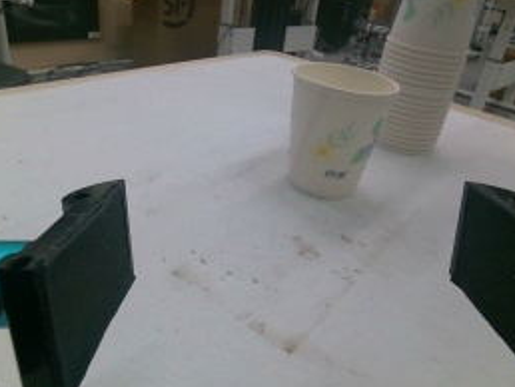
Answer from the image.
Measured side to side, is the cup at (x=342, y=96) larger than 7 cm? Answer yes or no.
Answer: no
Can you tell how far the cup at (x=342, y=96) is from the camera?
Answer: Roughly 26.2 cm.
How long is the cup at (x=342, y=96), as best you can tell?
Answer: close to 9.9 cm
